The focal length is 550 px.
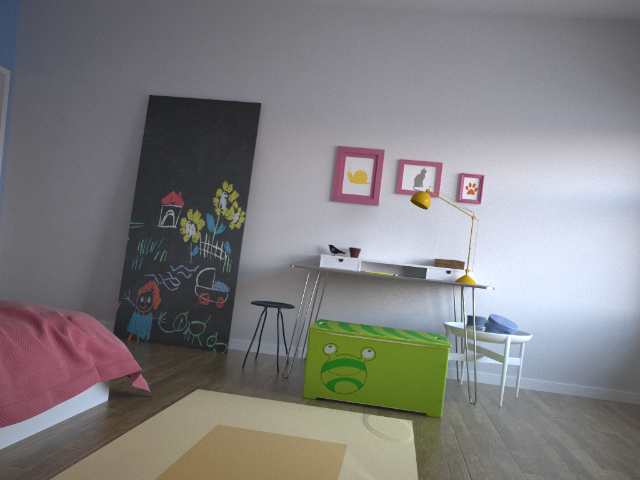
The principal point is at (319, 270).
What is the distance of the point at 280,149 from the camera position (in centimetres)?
448

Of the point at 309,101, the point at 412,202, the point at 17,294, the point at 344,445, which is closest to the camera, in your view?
the point at 344,445

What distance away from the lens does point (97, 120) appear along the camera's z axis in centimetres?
470

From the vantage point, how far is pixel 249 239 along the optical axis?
452 centimetres

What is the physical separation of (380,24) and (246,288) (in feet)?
7.74

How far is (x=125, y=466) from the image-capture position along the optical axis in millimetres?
1955

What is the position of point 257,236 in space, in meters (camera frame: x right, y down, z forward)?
(-0.51, -0.28, 4.51)

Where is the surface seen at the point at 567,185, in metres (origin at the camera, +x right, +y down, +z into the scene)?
(1.87, -0.64, 4.19)

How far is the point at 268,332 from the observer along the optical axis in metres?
4.50

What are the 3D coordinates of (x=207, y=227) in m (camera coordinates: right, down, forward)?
(-0.90, -0.34, 4.43)

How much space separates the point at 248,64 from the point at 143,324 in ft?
7.45

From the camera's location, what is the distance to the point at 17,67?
15.7 feet

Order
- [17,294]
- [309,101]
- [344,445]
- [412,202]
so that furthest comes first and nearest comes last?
[17,294] > [309,101] > [412,202] > [344,445]

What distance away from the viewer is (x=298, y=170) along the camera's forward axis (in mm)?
4464

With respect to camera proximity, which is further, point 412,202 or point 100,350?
point 412,202

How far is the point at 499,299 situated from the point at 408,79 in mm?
1861

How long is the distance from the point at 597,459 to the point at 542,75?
9.41 ft

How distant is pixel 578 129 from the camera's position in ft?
13.7

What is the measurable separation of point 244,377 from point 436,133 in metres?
2.37

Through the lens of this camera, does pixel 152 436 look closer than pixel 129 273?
Yes

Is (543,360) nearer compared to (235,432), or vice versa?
(235,432)

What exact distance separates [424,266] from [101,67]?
317cm

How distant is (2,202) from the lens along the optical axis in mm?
4824
